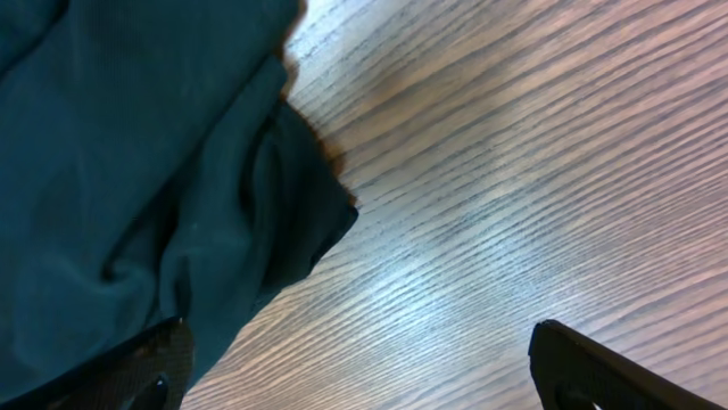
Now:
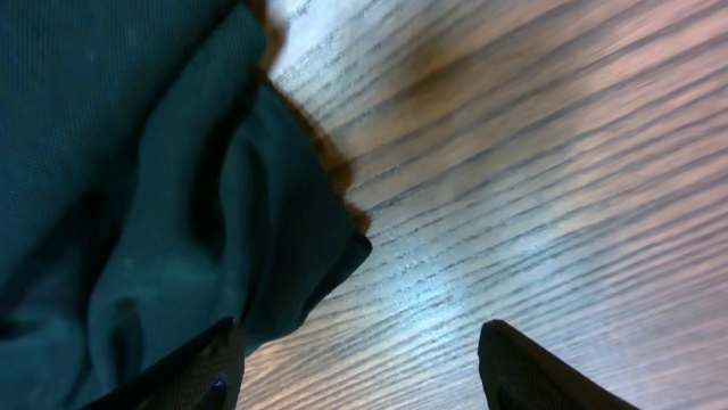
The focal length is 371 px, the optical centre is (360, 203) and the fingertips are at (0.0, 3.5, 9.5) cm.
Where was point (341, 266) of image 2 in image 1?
[337, 229]
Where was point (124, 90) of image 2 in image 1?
[201, 112]
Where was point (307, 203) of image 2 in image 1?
[313, 184]
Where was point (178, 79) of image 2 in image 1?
[233, 104]
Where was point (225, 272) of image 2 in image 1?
[256, 235]
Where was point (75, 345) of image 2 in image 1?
[150, 289]
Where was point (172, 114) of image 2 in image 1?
[228, 126]
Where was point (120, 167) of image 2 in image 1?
[189, 162]
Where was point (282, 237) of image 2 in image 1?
[295, 209]
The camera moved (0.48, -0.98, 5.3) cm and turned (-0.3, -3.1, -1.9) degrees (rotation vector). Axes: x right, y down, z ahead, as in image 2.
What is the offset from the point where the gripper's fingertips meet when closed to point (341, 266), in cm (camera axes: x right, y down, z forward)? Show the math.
Same point in image 1: (337, 229)
Lens distortion: small
Corrected for the turn = (337, 229) rotated by (0.3, 3.1, 1.9) degrees = (356, 227)
Shift in y = 227 - 266 = -39 px
Pixels from centre = 227 - 203 = 24 px
Depth = (focal length * move down - pixels from centre * move ahead) / shift = (371 * (-0.98) - 24 * 5.3) / (-39) = (-363.58 - 127.2) / (-39) = -490.78 / (-39) = 12.6 cm
Right of the camera = (x - centre x) * depth / focal length = (341 - 360) * 12.6 / 371 = -0.6 cm
Down from the camera = (y - centre y) * depth / focal length = (266 - 203) * 12.6 / 371 = 2.1 cm
Offset = (right, down, depth) - fingertips = (-0.6, 2.1, 12.6) - (0.0, 3.5, 9.5) = (-0.6, -1.4, 3.1) cm
If I closed now, would that point be between the fingertips? no
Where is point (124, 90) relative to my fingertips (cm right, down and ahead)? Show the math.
Same point in image 1: (201, 112)
Lens distortion: small
Corrected for the turn = (201, 112) rotated by (0.3, 3.1, 1.9) degrees = (227, 107)
Shift in x = 227 - 124 = 103 px
Pixels from centre = 227 - 360 = -133 px
Depth = (focal length * move right - pixels from centre * move ahead) / shift = (371 * 0.48 - (-133) * 5.3) / 103 = (178.08 - (-704.9)) / 103 = 882.98 / 103 = 8.6 cm
Right of the camera = (x - centre x) * depth / focal length = (124 - 360) * 8.6 / 371 = -5.5 cm
Down from the camera = (y - centre y) * depth / focal length = (90 - 203) * 8.6 / 371 = -2.6 cm
Offset = (right, down, depth) - fingertips = (-5.5, -2.6, 8.6) - (0.0, 3.5, 9.5) = (-5.5, -6.1, -0.9) cm
If I closed now, would that point be between the fingertips? no
